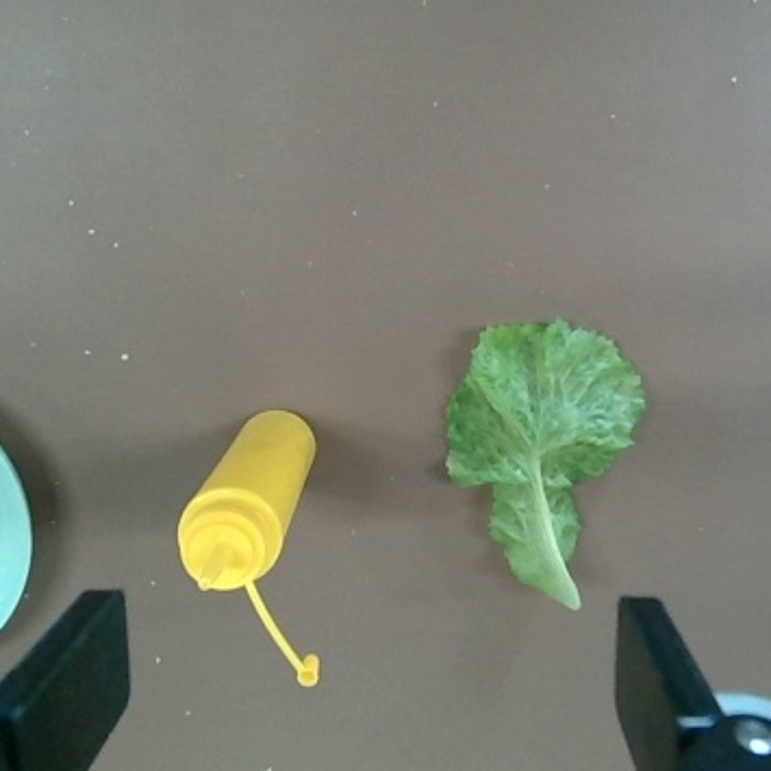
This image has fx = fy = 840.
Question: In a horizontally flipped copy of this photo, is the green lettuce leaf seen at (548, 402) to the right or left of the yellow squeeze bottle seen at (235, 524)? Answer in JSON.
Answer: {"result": "left"}

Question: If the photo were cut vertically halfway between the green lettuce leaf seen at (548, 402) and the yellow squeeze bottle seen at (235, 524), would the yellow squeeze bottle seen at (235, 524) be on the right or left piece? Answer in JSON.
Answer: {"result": "left"}

